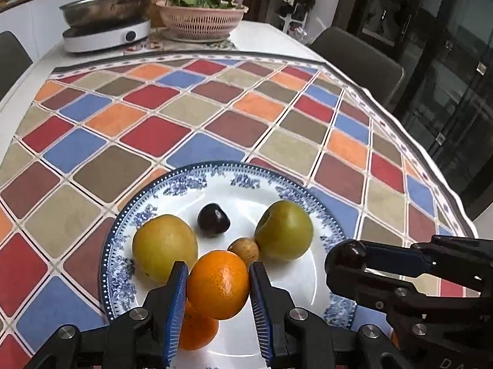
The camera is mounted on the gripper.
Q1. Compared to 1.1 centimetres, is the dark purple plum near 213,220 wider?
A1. Yes

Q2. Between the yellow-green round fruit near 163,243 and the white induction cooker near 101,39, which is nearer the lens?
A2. yellow-green round fruit

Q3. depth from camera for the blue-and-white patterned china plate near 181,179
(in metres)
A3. 0.233

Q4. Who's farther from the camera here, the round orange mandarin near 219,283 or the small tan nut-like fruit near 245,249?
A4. small tan nut-like fruit

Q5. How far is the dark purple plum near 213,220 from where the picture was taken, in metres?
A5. 0.200

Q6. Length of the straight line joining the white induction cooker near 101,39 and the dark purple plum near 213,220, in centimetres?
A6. 53.7

